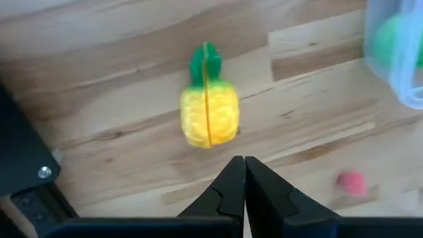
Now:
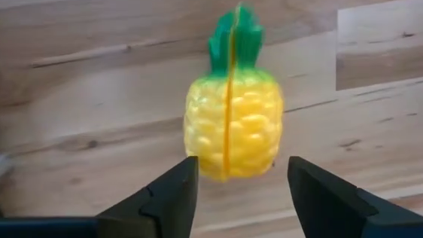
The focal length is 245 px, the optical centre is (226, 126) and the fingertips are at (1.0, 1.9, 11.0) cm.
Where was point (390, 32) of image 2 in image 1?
[301, 43]
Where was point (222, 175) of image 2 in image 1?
[207, 144]
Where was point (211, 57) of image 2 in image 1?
[191, 73]
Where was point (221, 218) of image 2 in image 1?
[211, 172]
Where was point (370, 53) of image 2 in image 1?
[292, 56]
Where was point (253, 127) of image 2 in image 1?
[223, 114]
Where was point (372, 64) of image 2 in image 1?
[294, 63]
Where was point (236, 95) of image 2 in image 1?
[211, 97]
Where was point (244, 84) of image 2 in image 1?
[215, 90]
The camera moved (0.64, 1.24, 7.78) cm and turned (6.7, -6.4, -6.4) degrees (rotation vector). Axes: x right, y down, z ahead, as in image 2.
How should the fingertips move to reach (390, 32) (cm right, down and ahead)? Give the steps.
In image 1: (301, 43)
Lens distortion: small
Corrected for the turn = (301, 43) rotated by (-6.7, 6.4, 6.4) degrees = (337, 81)
Parallax in x = 337 - 390 = -53 px
Pixels from centre = 337 - 226 = 111 px
Depth = (focal length × move right - pixels from centre × move ahead) / parallax = (245 × 0.64 - 111 × 7.78) / (-53) = (156.8 - 863.58) / (-53) = -706.78 / (-53) = 13.3 cm
Right of the camera = (x - centre x) × depth / focal length = (390 - 226) × 13.3 / 245 = 8.9 cm
Down from the camera = (y - centre y) × depth / focal length = (32 - 126) × 13.3 / 245 = -5.1 cm
From the fingertips = (right, down, depth) - fingertips = (8.9, -5.1, 13.3) - (1.0, 1.9, 11.0) = (7.9, -7.0, 2.3) cm
If I closed now, would that point be between the fingertips? no
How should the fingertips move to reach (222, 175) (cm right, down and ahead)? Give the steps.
In image 1: (207, 144)
Lens distortion: small
Corrected for the turn = (207, 144) rotated by (-6.7, 6.4, 6.4) degrees = (231, 172)
Parallax in x = 231 - 222 = 9 px, too small to triangulate
Depth by eye ≈ 11.4 cm
Right of the camera = (x - centre x) × depth / focal length = (222 - 226) × 11.4 / 245 = -0.2 cm
Down from the camera = (y - centre y) × depth / focal length = (175 - 126) × 11.4 / 245 = 2.3 cm
From the fingertips = (right, down, depth) - fingertips = (-0.2, 2.3, 11.4) - (1.0, 1.9, 11.0) = (-1.2, 0.4, 0.4) cm
If I closed now, would that point be between the fingertips? yes
